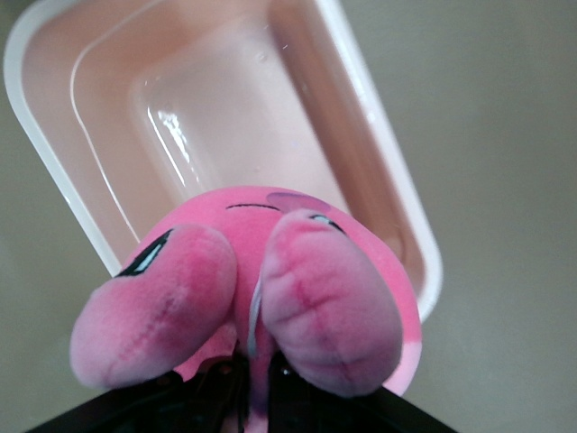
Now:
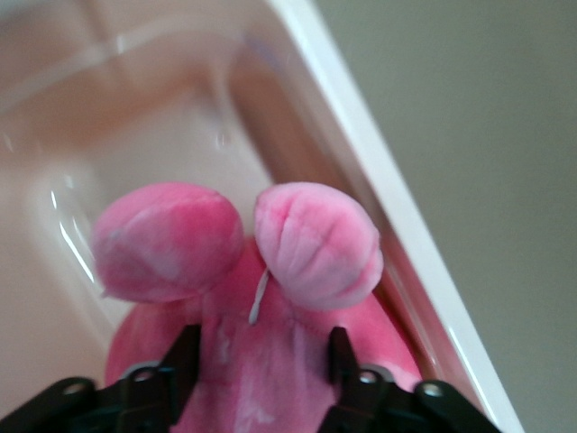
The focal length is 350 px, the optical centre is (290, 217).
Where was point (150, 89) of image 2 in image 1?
[212, 16]
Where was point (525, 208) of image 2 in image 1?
[488, 125]
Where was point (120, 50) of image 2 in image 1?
out of view
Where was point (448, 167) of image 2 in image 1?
[429, 87]
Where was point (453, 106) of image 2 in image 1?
[437, 39]
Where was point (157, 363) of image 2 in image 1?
on the gripper
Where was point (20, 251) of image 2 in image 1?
[121, 127]
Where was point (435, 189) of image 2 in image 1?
[416, 104]
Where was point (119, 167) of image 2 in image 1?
[188, 73]
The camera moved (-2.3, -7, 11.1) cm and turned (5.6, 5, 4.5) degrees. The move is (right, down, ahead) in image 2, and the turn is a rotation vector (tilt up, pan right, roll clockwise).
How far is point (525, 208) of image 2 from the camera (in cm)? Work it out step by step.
In image 1: (488, 125)
Lens distortion: small
With the camera's turn undone = (488, 125) rotated by (-5.6, -5, -4.5) degrees = (440, 151)
Shift in x = 440 - 525 = -85 px
Pixels from centre = 440 - 290 = 150 px
Depth = (focal length * move right - pixels from centre * move ahead) / shift = (350 * (-2.3) - 150 * 11.1) / (-85) = (-805 - 1665) / (-85) = -2470 / (-85) = 29.1 cm
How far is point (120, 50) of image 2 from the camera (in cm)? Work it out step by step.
In image 1: out of view, so can't triangulate
Depth by eye ≈ 24.8 cm
